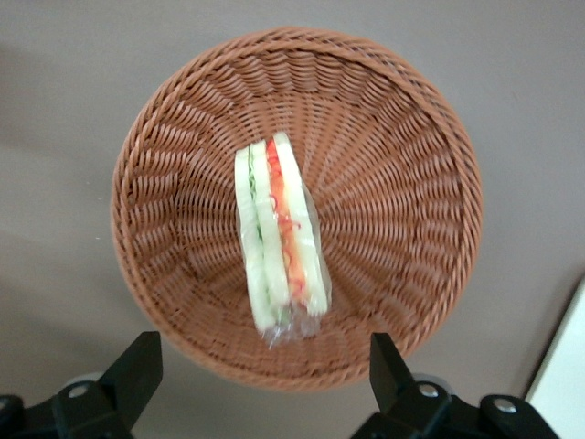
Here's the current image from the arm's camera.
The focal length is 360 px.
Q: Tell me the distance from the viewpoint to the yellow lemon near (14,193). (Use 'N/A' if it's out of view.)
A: N/A
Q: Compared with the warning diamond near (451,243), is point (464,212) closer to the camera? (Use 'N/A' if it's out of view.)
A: N/A
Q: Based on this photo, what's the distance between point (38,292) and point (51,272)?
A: ~3 cm
